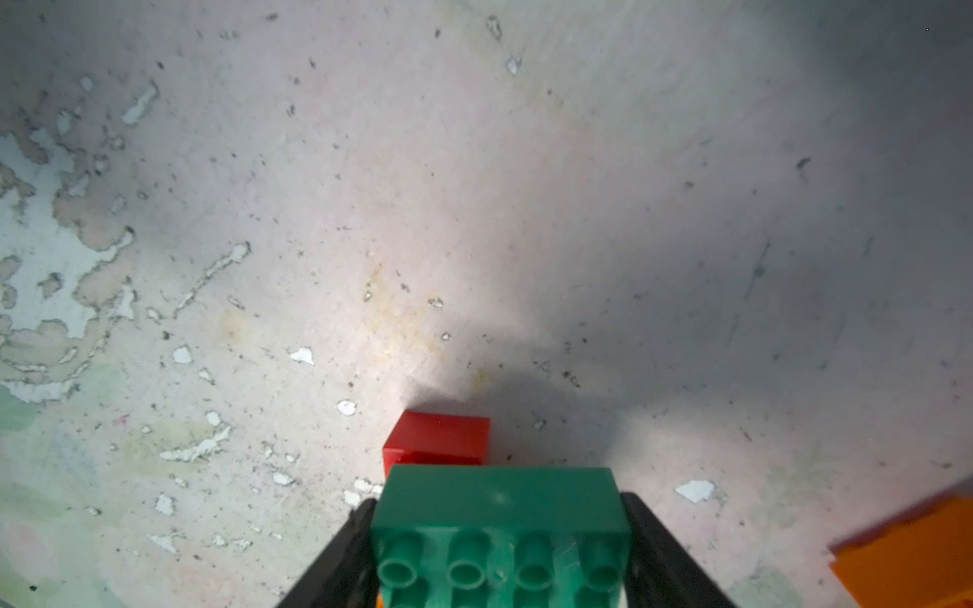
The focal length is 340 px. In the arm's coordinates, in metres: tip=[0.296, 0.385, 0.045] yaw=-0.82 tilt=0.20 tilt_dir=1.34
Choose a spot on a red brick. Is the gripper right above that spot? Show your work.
Red brick: pixel (436, 440)
Where the gripper would land: (492, 507)
Error right in the image ≈ -0.020 m
Error up in the image ≈ 0.006 m
Image right, in the arm's axes = (cos(yaw), sin(yaw)) = (cos(-0.82), sin(-0.82)) = (0.682, -0.731)
Image up, in the arm's axes = (-sin(yaw), cos(yaw)) = (0.731, 0.682)
Move = error right × image right + error up × image up = -0.020 × (0.682, -0.731) + 0.006 × (0.731, 0.682) = (-0.009, 0.019) m
Target = tip + move = (0.296, 0.385) + (-0.009, 0.019) = (0.287, 0.404) m
Length of the move = √((-0.009)² + 0.019²) = 0.021 m
Lined up (within 0.02 m)? 0.021 ≥ 0.02, so no
